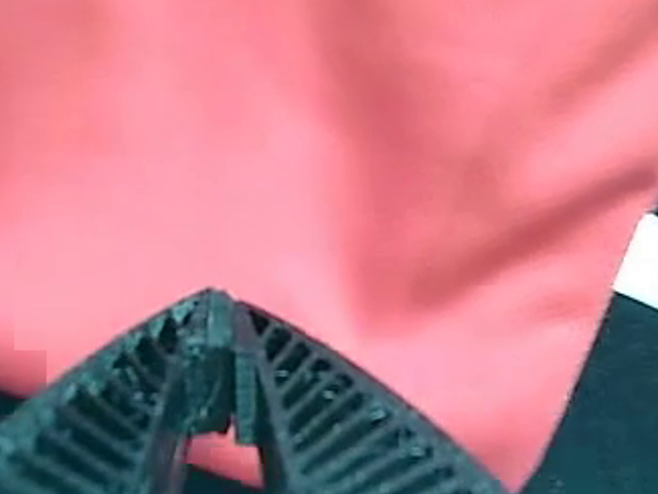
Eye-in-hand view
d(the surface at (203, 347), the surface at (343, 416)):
24 millimetres
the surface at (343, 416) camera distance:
108 millimetres
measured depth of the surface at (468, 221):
227 millimetres
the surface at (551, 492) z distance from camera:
295 millimetres
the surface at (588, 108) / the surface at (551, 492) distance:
125 millimetres
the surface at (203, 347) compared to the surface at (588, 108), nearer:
the surface at (203, 347)
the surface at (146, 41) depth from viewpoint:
204 millimetres
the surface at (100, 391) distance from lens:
111 millimetres
